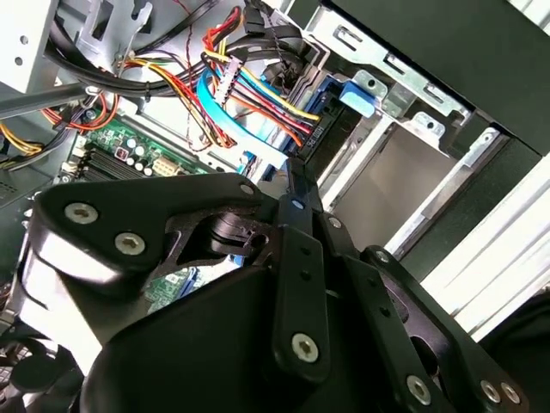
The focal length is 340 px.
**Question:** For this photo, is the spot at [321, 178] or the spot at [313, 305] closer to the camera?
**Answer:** spot at [313, 305]

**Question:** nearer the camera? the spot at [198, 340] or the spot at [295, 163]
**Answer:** spot at [198, 340]

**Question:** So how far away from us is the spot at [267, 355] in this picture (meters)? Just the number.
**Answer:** 0.065

